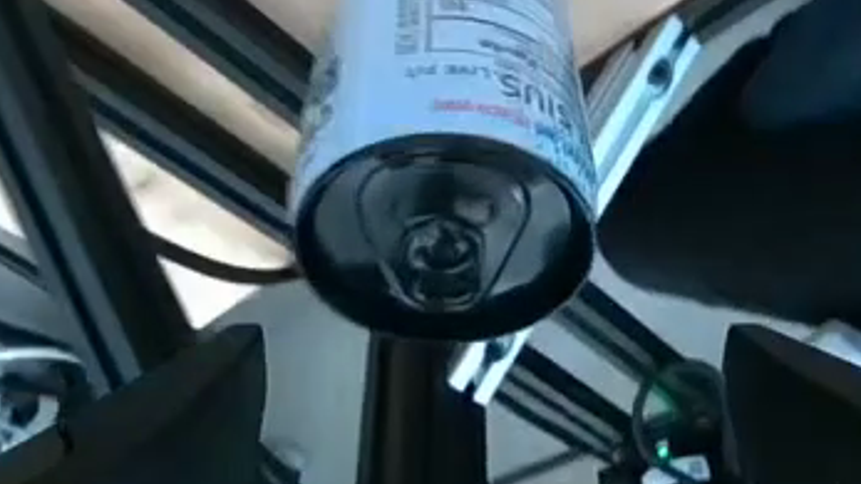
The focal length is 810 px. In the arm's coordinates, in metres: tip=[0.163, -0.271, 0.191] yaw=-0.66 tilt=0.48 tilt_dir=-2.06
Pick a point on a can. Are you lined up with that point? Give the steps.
Can: at (432, 249)
Where the gripper would land: (466, 195)
Error right in the image ~ -0.005 m
Error up in the image ~ -0.009 m
Image right, in the arm's axes = (cos(yaw), sin(yaw)) = (cos(-0.66), sin(-0.66)) = (0.790, -0.613)
Image up, in the arm's axes = (-sin(yaw), cos(yaw)) = (0.613, 0.790)
Move = error right * image right + error up * image up = -0.005 * (0.790, -0.613) + (-0.009) * (0.613, 0.790) = (-0.009, -0.004) m
Goal = tip + move = (0.163, -0.271) + (-0.009, -0.004) = (0.154, -0.275) m
Length of the move = sqrt((-0.009)**2 + (-0.004)**2) = 0.010 m
Lined up (within 0.02 m)? 0.010 < 0.02, so yes
